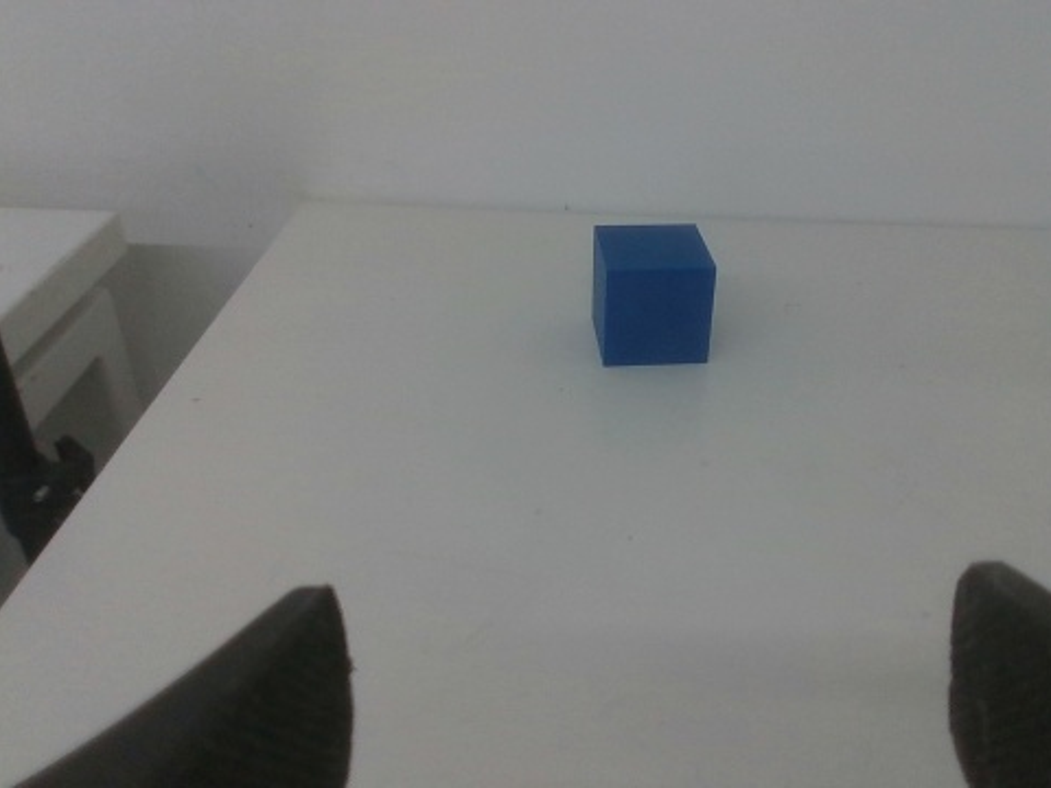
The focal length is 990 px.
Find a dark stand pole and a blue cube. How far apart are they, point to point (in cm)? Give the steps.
Dark stand pole: pixel (40, 484), depth ≈ 46.7 cm
Blue cube: pixel (653, 263), depth ≈ 44.5 cm
Difference in the image plane ≈ 30.4 cm
Depth difference = 46.7 − 44.5 = 2.2 cm
Straight-line distance = √(difference in the image plane² + depth difference²) = √(30.4² + 2.2²) = 30.5 cm
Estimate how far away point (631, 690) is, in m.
0.309
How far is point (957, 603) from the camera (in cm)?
11.6
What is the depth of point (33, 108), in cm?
60.3
